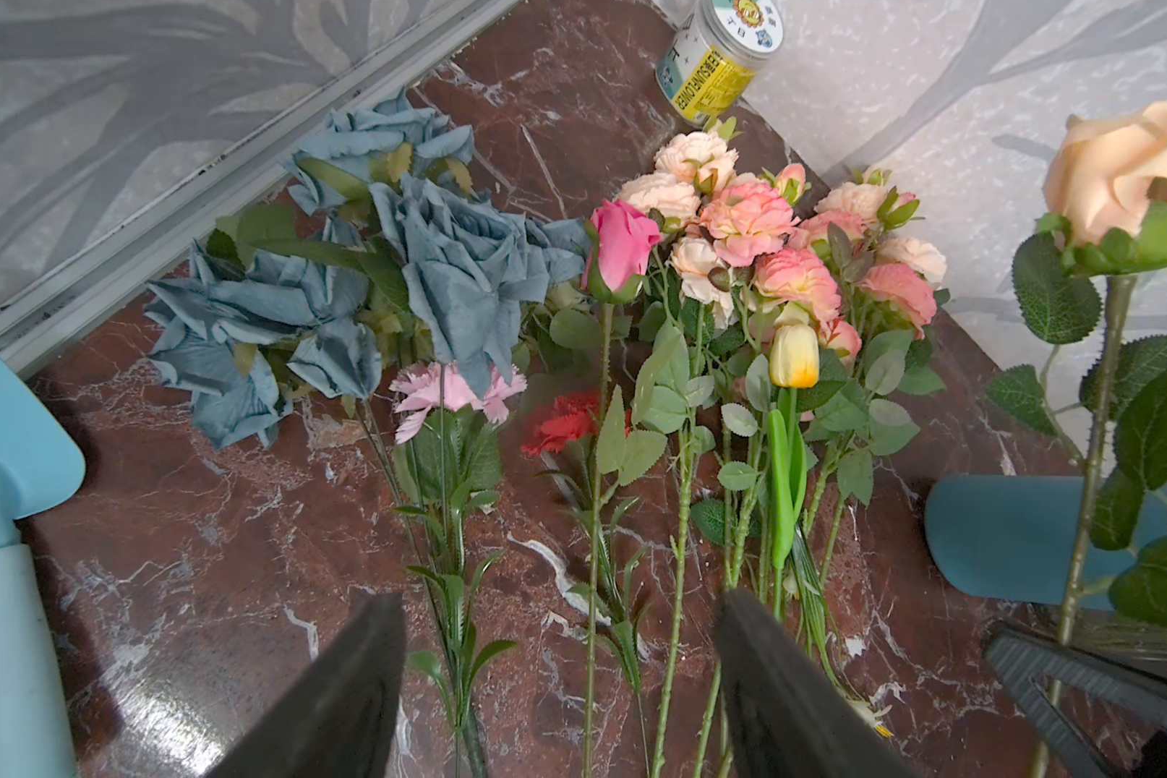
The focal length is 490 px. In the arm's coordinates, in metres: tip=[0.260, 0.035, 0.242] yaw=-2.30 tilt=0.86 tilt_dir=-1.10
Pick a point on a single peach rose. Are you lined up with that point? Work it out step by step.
Single peach rose: pixel (1131, 173)
Going straight down, the gripper lands at: (417, 544)
Error right in the picture ≈ 0.207 m
Error up in the picture ≈ 0.126 m
Picture right, in the arm's axes = (cos(yaw), sin(yaw)) = (cos(-2.30), sin(-2.30)) = (-0.666, -0.746)
Picture up, in the arm's axes = (-sin(yaw), cos(yaw)) = (0.746, -0.666)
Move = error right * picture right + error up * picture up = 0.207 * (-0.666, -0.746) + 0.126 * (0.746, -0.666) = (-0.044, -0.238) m
Goal = tip + move = (0.260, 0.035) + (-0.044, -0.238) = (0.216, -0.203) m
Distance to move = sqrt((-0.044)^2 + (-0.238)^2) = 0.242 m
Lined up (within 0.02 m)? 0.242 >= 0.02, so no
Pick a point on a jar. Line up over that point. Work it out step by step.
Jar: pixel (719, 53)
Going straight down, the gripper lands at: (417, 544)
Error right in the picture ≈ 0.211 m
Error up in the picture ≈ 0.367 m
Picture right, in the arm's axes = (cos(yaw), sin(yaw)) = (cos(-2.30), sin(-2.30)) = (-0.666, -0.746)
Picture up, in the arm's axes = (-sin(yaw), cos(yaw)) = (0.746, -0.666)
Move = error right * picture right + error up * picture up = 0.211 * (-0.666, -0.746) + 0.367 * (0.746, -0.666) = (0.133, -0.402) m
Goal = tip + move = (0.260, 0.035) + (0.133, -0.402) = (0.393, -0.367) m
Distance to move = sqrt(0.133^2 + (-0.402)^2) = 0.423 m
Lined up before moving (within 0.02 m)? 0.423 >= 0.02, so no
